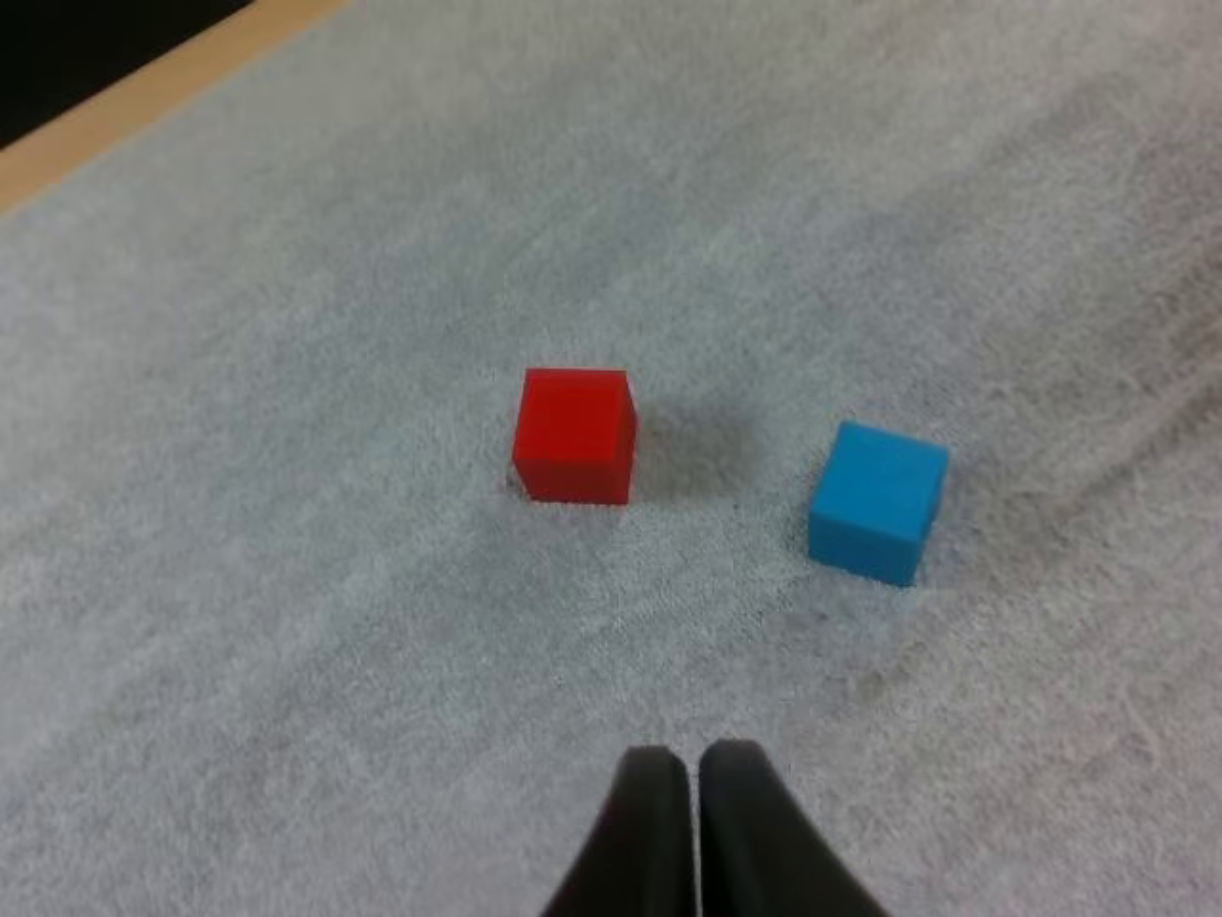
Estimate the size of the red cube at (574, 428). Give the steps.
Real size ≈ 5.3 cm
Endpoints: (571, 503), (578, 369)
Apparent size = sqrt((578 - 571)^2 + (503 - 369)^2) = 134 px
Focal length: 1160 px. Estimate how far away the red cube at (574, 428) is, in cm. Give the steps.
Depth = focal length * real size / apparent size = 1160 * 5.3 / 134 = 45.9 cm
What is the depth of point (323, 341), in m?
0.508
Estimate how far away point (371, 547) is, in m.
0.457
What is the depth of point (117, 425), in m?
0.499
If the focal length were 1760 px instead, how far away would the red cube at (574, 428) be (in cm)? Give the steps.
Depth = focal length * real size / apparent size = 1760 * 5.3 / 134 = 69.6 cm
